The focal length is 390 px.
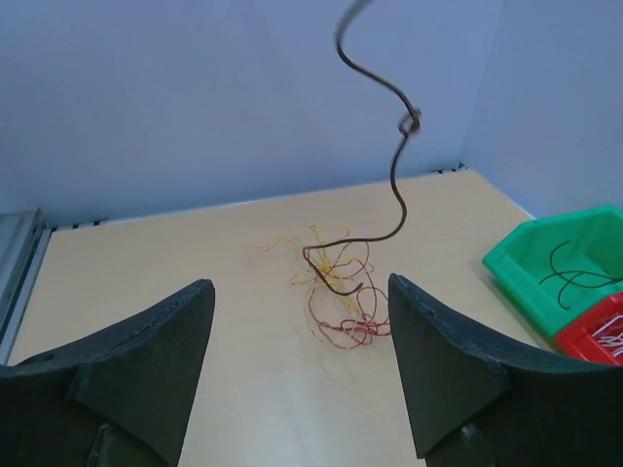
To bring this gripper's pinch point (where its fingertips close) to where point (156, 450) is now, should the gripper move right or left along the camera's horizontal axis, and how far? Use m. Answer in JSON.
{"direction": "left", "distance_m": 0.034}

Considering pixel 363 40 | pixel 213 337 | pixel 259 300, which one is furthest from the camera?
pixel 363 40

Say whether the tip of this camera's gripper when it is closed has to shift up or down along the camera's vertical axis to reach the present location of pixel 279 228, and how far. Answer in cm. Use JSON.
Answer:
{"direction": "up", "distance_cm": 3.1}

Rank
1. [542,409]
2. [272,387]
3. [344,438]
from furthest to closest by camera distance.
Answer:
[272,387], [344,438], [542,409]

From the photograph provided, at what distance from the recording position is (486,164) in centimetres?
68.8

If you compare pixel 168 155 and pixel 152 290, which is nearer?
pixel 152 290

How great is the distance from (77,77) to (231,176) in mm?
247

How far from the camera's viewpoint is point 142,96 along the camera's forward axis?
0.526m

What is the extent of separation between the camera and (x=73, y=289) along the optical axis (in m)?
0.464

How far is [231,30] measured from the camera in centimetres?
51.0

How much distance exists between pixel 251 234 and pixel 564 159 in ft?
1.505

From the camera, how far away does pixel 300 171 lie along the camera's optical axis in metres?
0.669

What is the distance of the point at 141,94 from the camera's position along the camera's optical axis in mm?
524

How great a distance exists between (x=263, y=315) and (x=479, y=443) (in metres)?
0.383

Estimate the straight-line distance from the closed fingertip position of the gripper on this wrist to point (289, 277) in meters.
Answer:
0.340

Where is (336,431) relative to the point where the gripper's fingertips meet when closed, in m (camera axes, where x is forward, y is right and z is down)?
(0.191, 0.026, 0.154)

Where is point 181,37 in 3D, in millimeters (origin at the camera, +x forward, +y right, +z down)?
(498, -172, -260)

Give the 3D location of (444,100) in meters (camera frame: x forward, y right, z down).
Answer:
(0.669, 0.229, -0.237)

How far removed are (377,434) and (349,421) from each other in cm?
2.6

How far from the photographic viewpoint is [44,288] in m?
0.465

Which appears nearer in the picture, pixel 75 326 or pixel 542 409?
pixel 542 409

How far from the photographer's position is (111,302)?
0.450m

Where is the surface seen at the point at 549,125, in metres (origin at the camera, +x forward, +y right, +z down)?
(0.555, 0.344, -0.162)

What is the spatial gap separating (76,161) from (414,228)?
0.502 meters

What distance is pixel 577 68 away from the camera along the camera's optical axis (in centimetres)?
50.1

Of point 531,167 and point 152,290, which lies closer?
point 152,290

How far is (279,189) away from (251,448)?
43.8 cm
